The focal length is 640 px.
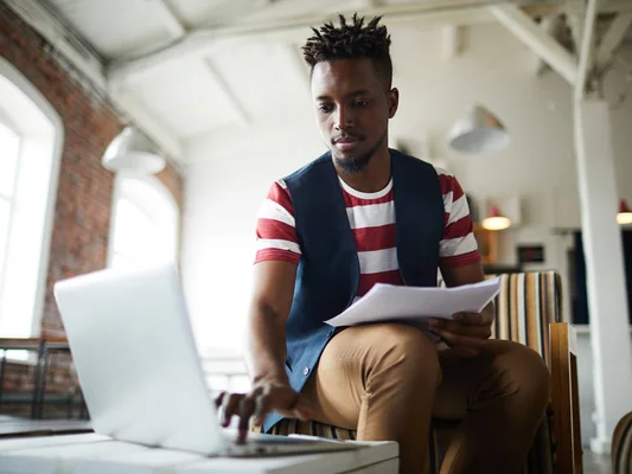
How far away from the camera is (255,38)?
556 centimetres

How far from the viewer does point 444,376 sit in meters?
1.24

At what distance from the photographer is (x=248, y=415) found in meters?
0.80

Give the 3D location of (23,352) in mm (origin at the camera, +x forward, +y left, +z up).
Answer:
(4827, 2194, -866)

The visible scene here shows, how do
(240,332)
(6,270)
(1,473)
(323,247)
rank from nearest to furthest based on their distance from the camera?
(1,473)
(323,247)
(6,270)
(240,332)

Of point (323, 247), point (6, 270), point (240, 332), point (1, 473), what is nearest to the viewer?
point (1, 473)

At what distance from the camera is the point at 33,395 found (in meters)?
4.58

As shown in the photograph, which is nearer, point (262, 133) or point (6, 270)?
point (6, 270)

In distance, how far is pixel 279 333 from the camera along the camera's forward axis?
1.13m

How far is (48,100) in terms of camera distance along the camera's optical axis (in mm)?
5022

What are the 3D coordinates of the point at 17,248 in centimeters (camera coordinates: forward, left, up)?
(494, 229, -9)

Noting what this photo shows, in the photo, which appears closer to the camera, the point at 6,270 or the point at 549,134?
the point at 6,270

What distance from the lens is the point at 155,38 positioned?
221 inches

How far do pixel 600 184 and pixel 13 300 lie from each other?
15.5 feet

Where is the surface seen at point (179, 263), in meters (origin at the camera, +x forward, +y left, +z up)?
(7.48, 1.59, -0.31)

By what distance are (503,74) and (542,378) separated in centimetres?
717

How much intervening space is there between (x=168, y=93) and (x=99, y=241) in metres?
1.77

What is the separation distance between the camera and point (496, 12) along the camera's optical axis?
5495 millimetres

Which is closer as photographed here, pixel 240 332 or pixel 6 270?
pixel 6 270

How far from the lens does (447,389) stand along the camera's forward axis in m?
1.25

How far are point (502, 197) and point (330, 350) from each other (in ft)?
21.3

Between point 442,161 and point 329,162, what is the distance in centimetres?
627

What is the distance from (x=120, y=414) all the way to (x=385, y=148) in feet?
2.50
